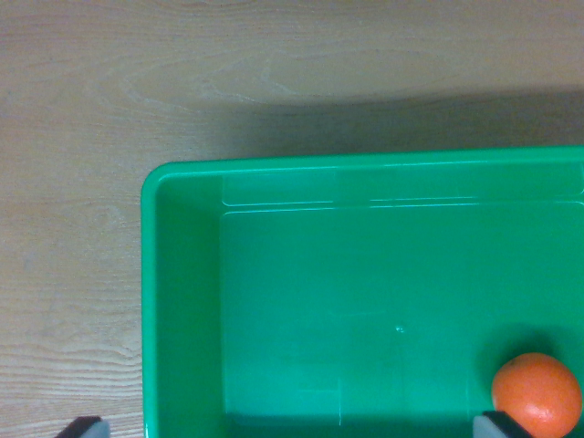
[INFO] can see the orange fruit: YES
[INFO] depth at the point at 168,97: 55 cm
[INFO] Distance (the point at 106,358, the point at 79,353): 3 cm
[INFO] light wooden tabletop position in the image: 81,137
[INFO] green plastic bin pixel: 182,275
